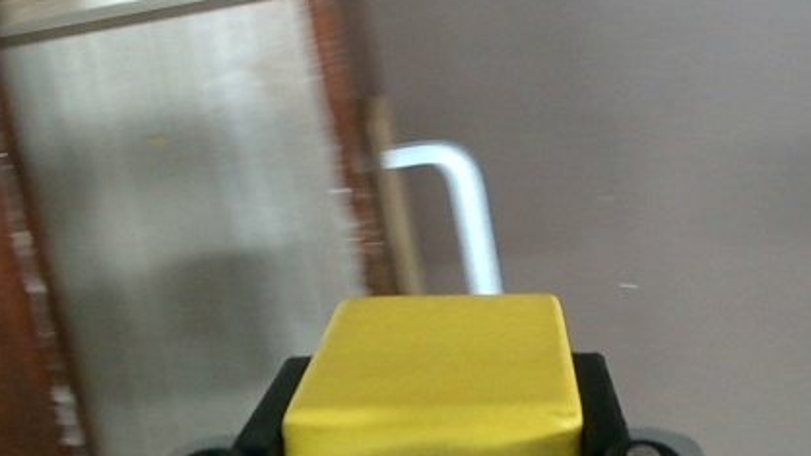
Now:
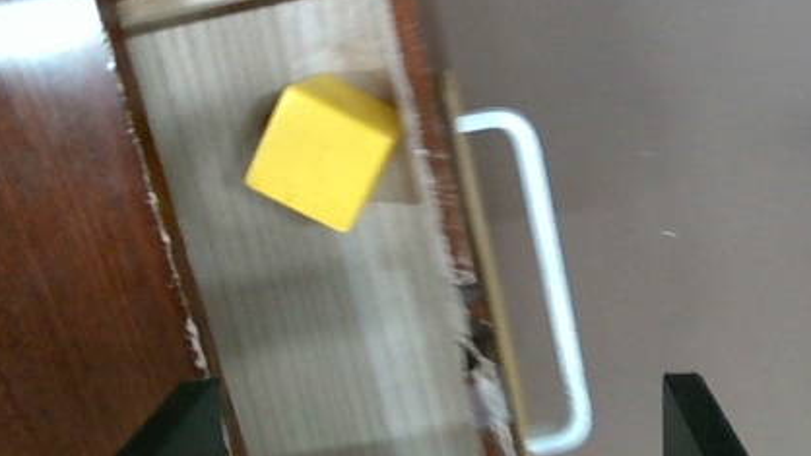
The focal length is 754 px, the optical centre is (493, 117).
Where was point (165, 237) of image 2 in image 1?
[36, 286]
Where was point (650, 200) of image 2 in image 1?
[609, 249]
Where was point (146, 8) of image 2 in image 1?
[28, 11]
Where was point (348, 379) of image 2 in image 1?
hidden
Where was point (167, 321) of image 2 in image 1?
[31, 387]
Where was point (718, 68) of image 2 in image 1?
[686, 109]
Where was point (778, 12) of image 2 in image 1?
[752, 52]
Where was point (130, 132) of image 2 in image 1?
out of view
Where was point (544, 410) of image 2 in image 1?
out of view
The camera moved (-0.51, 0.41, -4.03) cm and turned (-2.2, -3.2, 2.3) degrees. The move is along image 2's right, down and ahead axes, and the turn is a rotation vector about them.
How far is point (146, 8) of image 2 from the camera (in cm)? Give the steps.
Match in image 1: (28, 11)
Lens distortion: small
Without the rotation = (28, 11) rotated by (2.2, 3.2, -2.3) degrees = (78, 3)
Parallax in x = 78 − 146 = -68 px
Pixels from centre = 78 − 493 = -415 px
Depth = (focal length × move right − pixels from centre × move ahead) ÷ parallax = (754 × (-0.51) − (-415) × (-4.03)) ÷ (-68) = (-384.54 − 1672.45) ÷ (-68) = -2056.99 ÷ (-68) = 30.2 cm
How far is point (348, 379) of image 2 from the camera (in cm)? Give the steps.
Match in image 1: hidden, so can't triangulate
Depth ≈ 35.8 cm
